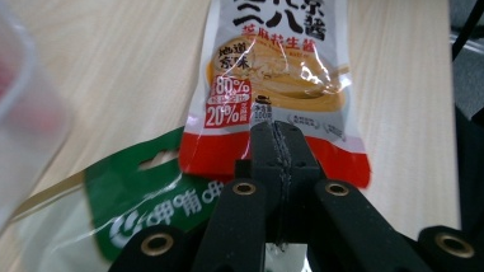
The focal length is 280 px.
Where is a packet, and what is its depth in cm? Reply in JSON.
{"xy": [273, 73], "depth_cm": 14.8}
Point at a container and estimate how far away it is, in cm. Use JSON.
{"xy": [23, 111], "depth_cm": 9.8}
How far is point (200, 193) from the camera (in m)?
0.124
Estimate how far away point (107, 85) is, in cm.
15.3
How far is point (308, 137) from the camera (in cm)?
13.1
